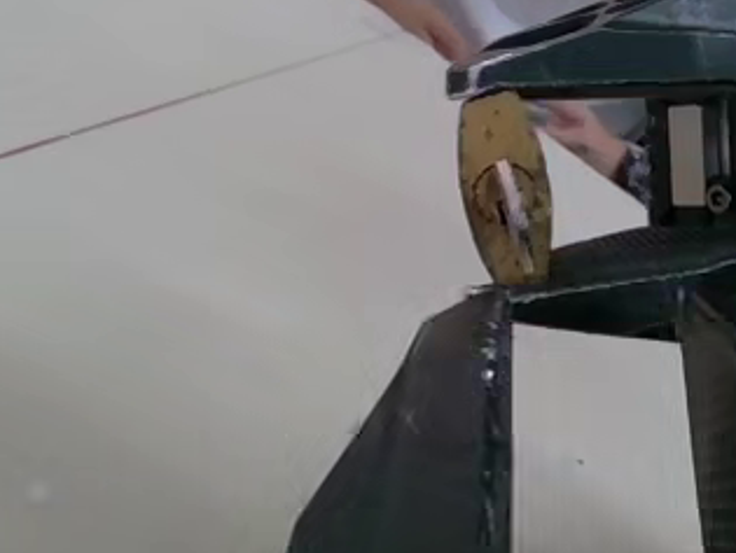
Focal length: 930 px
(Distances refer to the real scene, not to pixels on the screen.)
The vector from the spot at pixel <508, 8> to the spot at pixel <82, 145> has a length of 76.3 centimeters.
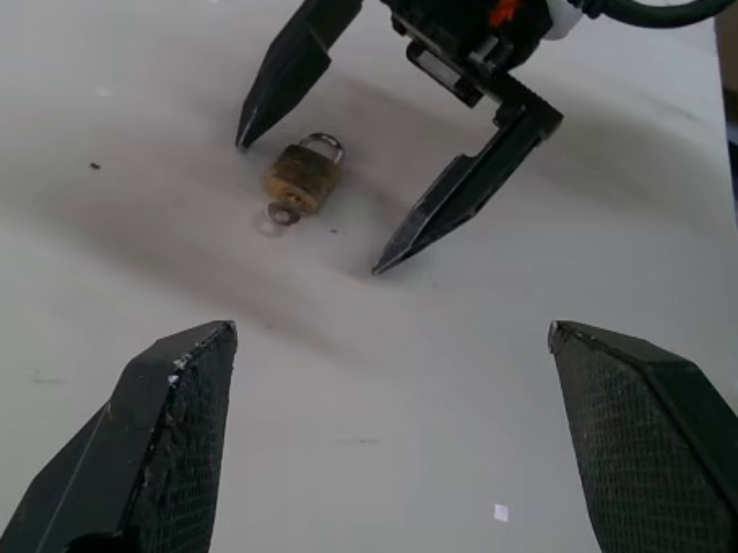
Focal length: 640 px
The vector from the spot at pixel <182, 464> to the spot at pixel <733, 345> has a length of 26.5 centimeters.
